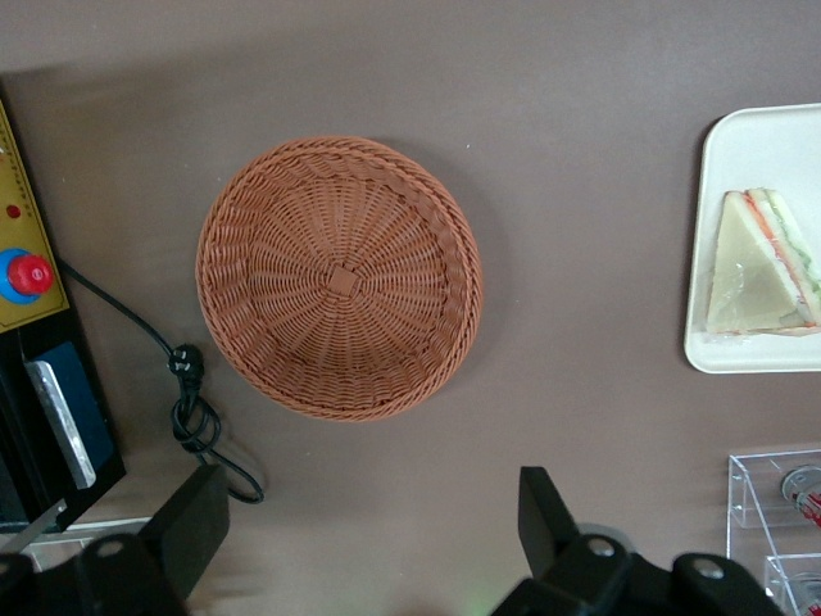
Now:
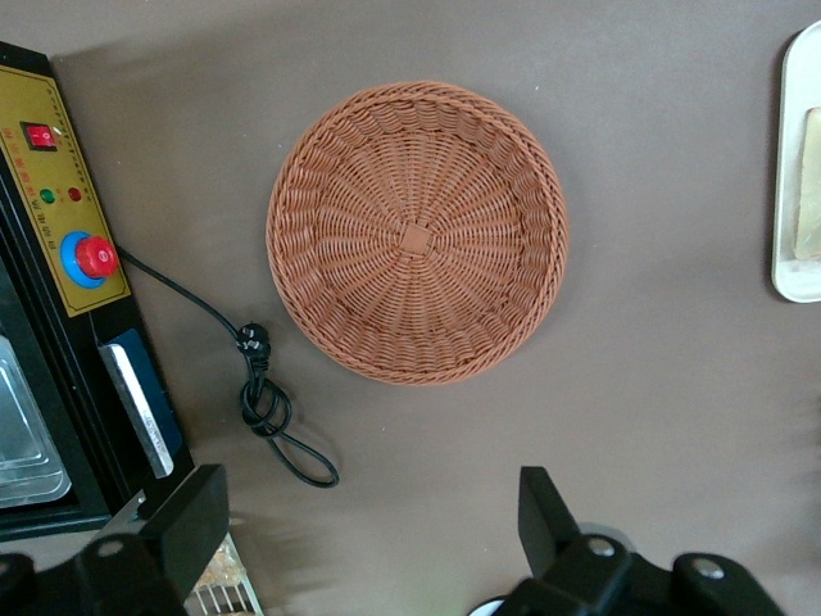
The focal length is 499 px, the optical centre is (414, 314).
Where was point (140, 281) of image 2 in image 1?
[81, 295]
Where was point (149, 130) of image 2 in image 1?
[94, 152]
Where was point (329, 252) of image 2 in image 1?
[260, 285]
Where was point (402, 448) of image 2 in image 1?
[325, 473]
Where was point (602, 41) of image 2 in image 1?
[533, 107]
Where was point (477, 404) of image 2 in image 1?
[398, 439]
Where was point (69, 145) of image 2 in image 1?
[12, 162]
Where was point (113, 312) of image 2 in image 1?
[47, 326]
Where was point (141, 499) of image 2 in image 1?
[61, 508]
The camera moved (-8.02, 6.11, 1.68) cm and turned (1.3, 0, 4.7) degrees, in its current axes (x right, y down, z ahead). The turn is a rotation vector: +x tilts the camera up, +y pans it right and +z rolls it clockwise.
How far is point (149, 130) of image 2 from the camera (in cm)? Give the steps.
Same point in image 1: (94, 152)
Lens distortion: small
Without the rotation = (94, 152) rotated by (-1.3, 0, -4.7) degrees = (84, 191)
Shift in x = 84 - 149 = -65 px
Pixels from centre = 84 - 414 = -330 px
Depth = (focal length * move right - pixels from centre * move ahead) / shift = (499 * (-8.02) - (-330) * 1.68) / (-65) = (-4001.98 - (-554.4)) / (-65) = -3447.58 / (-65) = 53.0 cm
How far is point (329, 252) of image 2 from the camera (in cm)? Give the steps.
Same point in image 1: (260, 285)
Lens distortion: small
Without the rotation = (260, 285) rotated by (-1.3, 0, -4.7) degrees = (259, 309)
Shift in x = 259 - 329 = -70 px
Pixels from centre = 259 - 414 = -155 px
Depth = (focal length * move right - pixels from centre * move ahead) / shift = (499 * (-8.02) - (-155) * 1.68) / (-70) = (-4001.98 - (-260.4)) / (-70) = -3741.58 / (-70) = 53.5 cm
